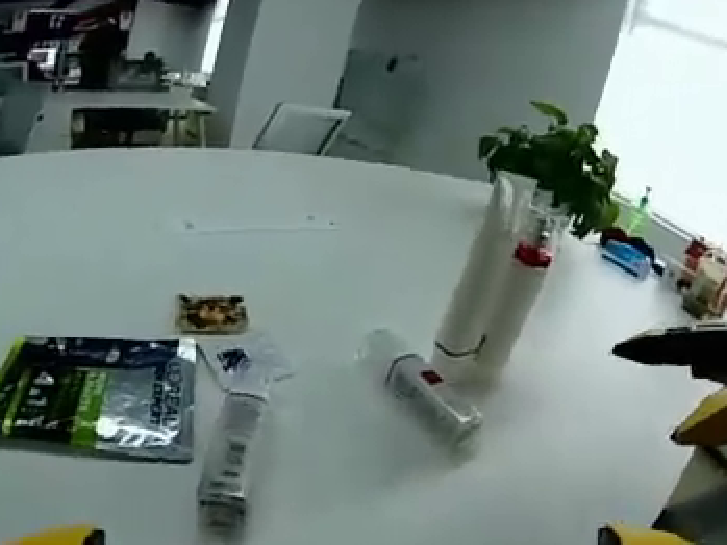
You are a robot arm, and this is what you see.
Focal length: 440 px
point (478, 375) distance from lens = 15.7 inches
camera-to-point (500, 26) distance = 104.2 inches
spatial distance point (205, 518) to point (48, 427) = 4.8 inches
